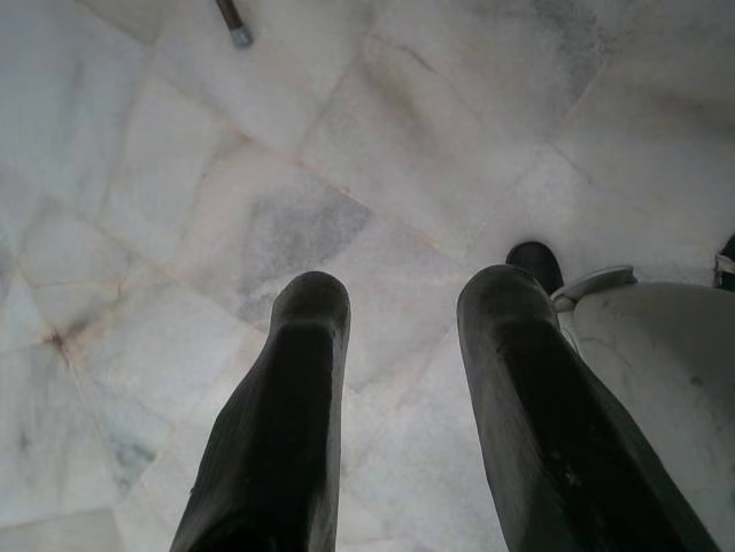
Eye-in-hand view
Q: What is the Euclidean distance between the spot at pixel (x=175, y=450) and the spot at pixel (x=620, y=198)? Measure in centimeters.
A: 72.6 centimeters
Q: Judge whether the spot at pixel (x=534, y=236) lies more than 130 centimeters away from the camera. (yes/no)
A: no
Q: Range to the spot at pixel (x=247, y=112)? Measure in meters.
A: 0.622 meters
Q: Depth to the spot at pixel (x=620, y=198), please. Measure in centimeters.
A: 54.9 centimeters
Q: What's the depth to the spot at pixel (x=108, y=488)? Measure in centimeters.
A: 76.9 centimeters
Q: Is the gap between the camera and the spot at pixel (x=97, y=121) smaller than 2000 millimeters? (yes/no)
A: yes
